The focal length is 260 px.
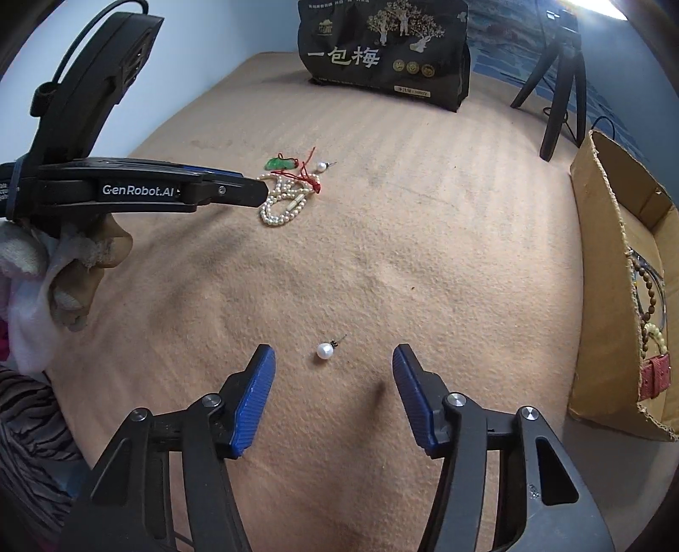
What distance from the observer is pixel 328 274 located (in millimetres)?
162

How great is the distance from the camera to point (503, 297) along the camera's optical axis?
138 millimetres

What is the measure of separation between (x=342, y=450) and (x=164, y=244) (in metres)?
0.219

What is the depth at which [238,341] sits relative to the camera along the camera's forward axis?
152 millimetres

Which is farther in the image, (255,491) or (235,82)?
(235,82)

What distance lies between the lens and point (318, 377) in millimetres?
136

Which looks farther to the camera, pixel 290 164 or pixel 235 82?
pixel 235 82

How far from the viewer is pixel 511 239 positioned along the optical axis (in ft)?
0.508

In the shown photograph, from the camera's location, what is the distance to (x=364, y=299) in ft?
0.497

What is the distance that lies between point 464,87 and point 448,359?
1.086 feet

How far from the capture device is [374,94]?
272 mm

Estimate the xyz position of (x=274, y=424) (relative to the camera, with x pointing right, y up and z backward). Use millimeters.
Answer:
(-33, -79, -127)

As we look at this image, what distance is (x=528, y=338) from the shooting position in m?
0.124

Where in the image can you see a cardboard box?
[611, 238]

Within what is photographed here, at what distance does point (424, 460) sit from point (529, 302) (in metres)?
0.115

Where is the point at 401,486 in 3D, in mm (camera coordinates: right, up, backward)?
(35, -106, -102)

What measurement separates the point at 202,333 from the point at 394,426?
0.435 ft

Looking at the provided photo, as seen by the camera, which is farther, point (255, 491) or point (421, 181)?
point (421, 181)
